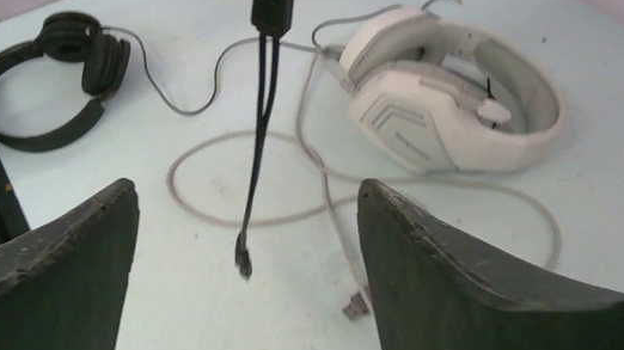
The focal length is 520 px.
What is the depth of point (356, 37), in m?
0.496
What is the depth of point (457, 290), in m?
0.077
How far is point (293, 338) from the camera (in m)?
0.392
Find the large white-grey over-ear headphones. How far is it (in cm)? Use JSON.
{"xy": [432, 116], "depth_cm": 42.9}
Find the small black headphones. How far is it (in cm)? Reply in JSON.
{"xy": [73, 42], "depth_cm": 56.8}
